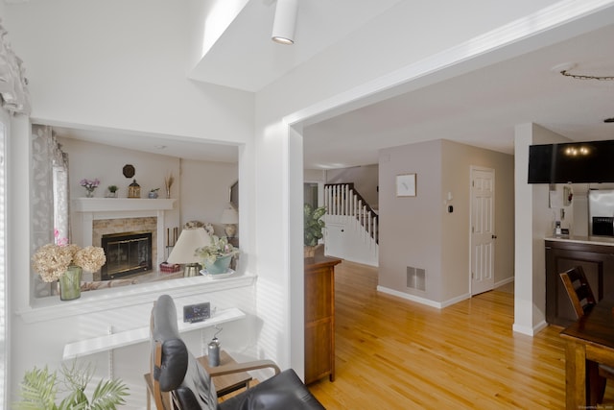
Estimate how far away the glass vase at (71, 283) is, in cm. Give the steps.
Opposite edges: (71, 265), (68, 300)
Real span ~ 21.6 cm
Span in pixels = sqrt((71 - 68)**2 + (300 - 265)**2) = 35 px
Focal length ~ 320 px
Distance = focal length * real span / span in pixels = 320 * 21.6 / 35 = 197.5 cm
